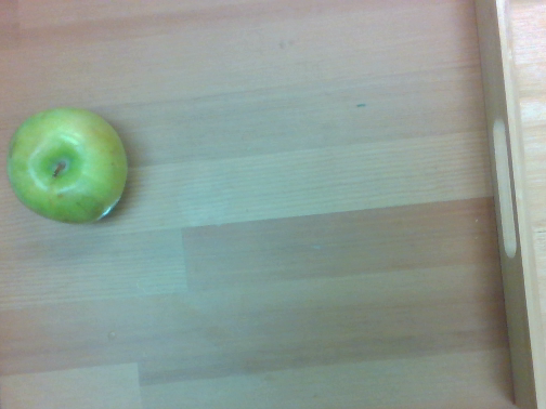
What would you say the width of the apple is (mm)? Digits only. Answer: 69
